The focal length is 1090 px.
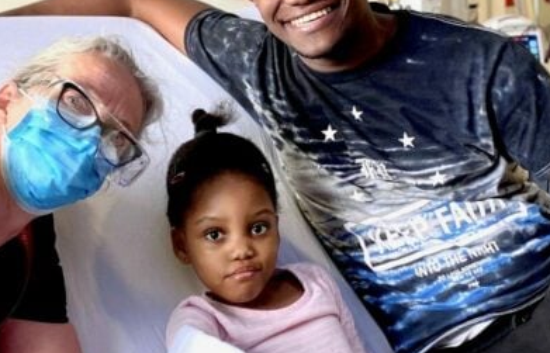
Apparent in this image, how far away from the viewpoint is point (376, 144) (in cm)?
179

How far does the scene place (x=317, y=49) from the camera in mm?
1742

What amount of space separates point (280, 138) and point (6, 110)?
586 mm

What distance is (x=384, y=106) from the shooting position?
178cm

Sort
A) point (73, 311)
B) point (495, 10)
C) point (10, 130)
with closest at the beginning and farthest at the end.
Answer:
point (10, 130) → point (73, 311) → point (495, 10)

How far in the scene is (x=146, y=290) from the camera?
1759mm

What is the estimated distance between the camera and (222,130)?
196 centimetres

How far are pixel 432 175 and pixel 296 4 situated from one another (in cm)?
35

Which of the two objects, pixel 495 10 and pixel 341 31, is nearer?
pixel 341 31

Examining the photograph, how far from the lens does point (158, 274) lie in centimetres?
178

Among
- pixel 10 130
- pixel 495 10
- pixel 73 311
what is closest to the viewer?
pixel 10 130

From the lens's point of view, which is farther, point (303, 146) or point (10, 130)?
point (303, 146)

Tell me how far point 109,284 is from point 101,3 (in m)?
0.59

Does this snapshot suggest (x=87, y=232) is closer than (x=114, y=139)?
No

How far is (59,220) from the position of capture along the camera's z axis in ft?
5.76

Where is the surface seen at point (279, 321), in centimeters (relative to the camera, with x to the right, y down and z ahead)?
(1, 22, 165)

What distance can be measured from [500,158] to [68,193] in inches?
29.8

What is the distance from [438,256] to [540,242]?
17 centimetres

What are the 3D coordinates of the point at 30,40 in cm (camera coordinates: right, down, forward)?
(-42, -23, 189)

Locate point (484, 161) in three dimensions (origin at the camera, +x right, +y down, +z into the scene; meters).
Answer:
(0.34, -0.03, 1.77)

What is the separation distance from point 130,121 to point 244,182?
0.93 feet

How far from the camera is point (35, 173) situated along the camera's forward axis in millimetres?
1333

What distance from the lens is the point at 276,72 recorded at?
1.86 meters
